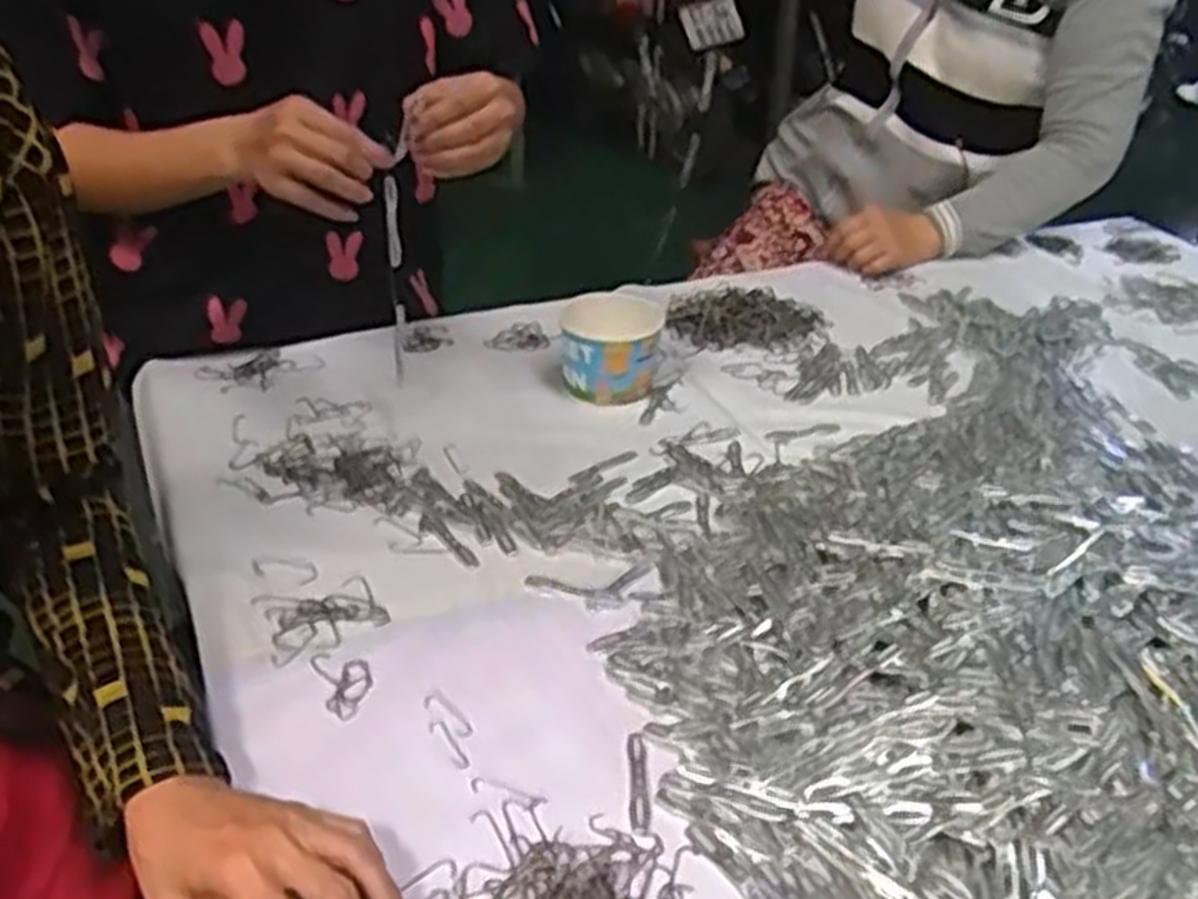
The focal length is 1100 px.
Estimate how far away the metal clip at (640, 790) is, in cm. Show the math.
Edge pixels: (638, 732), (640, 834)
True size: about 5.6 cm
Size in pixels = sqrt((640 - 638)^2 + (834 - 732)^2) = 102 px
Distance = focal length * true size / size in pixels = 1100 * 5.6 / 102 = 60.4 cm
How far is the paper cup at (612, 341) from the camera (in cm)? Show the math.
Edge pixels: (614, 291), (613, 405)
True size: about 10.1 cm
Size in pixels = sqrt((614 - 613)^2 + (405 - 291)^2) = 114 px
Distance = focal length * true size / size in pixels = 1100 * 10.1 / 114 = 97.5 cm
